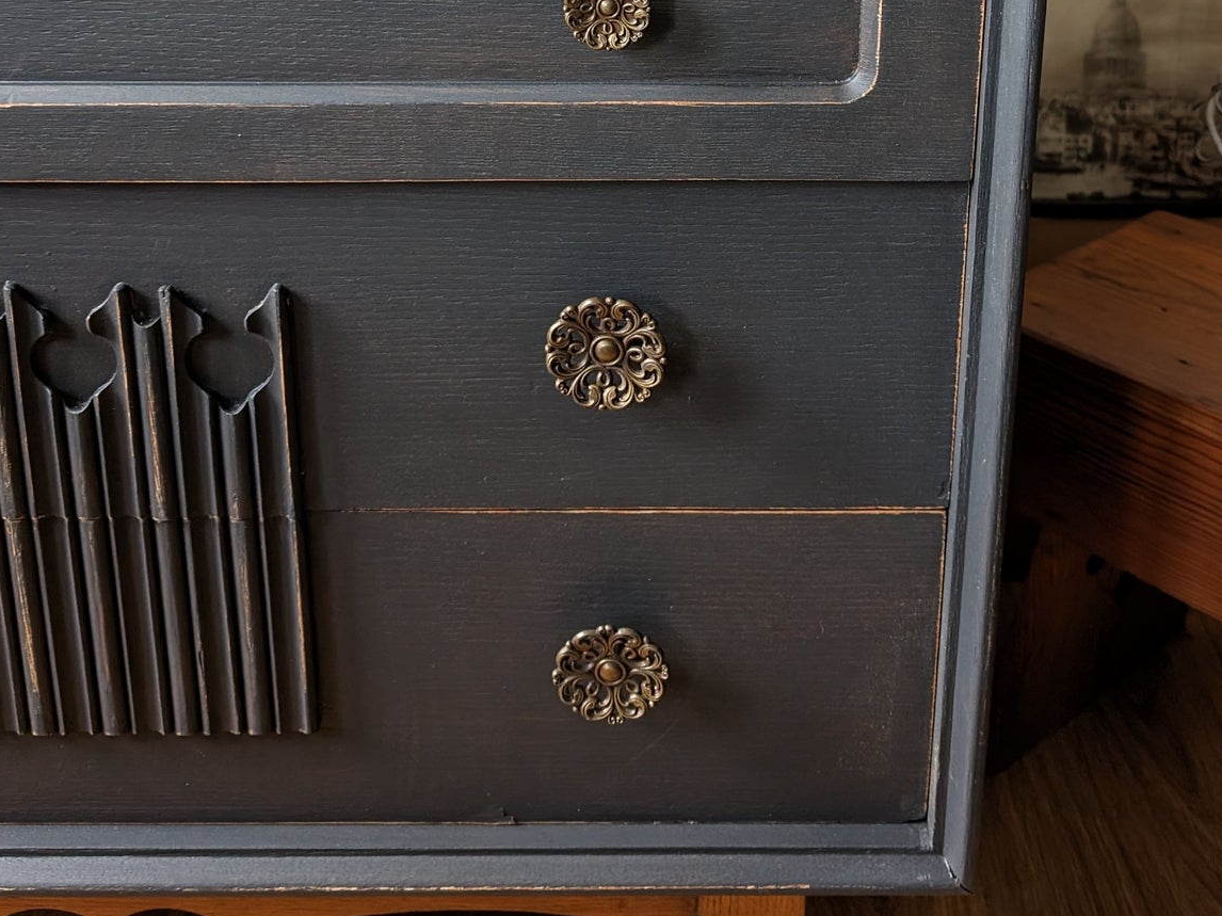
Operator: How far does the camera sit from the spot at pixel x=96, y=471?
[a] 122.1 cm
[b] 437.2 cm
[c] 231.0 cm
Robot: a
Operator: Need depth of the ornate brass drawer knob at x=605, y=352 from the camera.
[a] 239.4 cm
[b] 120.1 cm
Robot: b
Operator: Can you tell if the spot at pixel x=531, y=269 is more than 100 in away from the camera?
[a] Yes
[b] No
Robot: b
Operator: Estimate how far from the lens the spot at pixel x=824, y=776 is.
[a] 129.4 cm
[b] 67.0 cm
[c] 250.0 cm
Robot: a
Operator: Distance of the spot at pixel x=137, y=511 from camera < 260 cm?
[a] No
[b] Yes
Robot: b
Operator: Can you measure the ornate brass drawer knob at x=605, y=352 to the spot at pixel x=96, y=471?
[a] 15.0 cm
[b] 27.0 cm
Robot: b
